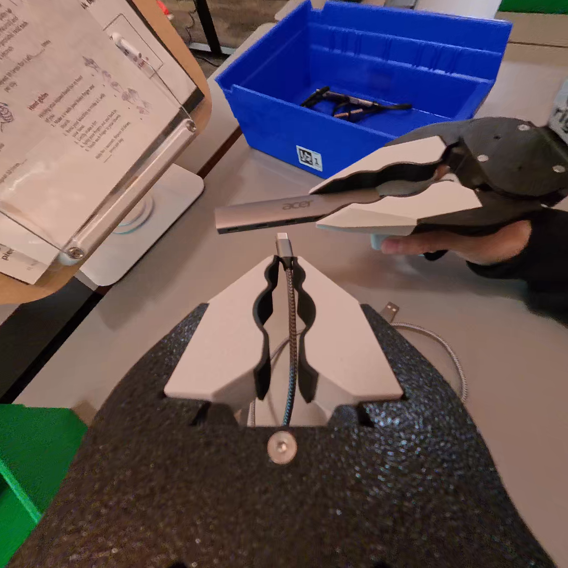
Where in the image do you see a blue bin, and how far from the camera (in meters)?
(362, 83), 0.395 meters

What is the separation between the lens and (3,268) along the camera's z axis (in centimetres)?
20.8

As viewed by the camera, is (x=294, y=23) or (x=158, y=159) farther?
(x=294, y=23)

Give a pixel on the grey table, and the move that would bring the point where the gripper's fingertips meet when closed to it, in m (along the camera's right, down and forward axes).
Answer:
(491, 353), offset (0.204, 0.083, 0.081)

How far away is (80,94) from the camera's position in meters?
0.225

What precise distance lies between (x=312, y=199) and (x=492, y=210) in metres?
0.113

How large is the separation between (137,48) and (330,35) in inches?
11.49

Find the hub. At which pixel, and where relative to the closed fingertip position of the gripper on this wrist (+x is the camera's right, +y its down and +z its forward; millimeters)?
(264, 213), offset (-14, -36, 19)

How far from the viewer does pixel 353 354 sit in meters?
0.075

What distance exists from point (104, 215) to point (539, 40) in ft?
2.330

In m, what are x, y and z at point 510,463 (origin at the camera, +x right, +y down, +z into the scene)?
(0.191, 0.151, 0.200)

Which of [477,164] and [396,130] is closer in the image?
[477,164]

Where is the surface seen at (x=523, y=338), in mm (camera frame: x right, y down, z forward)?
(235, 53, 234)

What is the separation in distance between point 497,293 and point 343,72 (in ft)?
1.355

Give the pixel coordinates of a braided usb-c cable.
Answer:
(291, 319)

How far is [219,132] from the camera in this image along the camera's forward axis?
1.420 ft

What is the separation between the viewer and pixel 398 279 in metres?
0.278

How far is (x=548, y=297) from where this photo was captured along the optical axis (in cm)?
22.8

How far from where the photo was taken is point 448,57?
1.016 feet

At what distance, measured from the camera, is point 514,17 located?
0.431m

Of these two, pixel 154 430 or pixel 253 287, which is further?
pixel 253 287
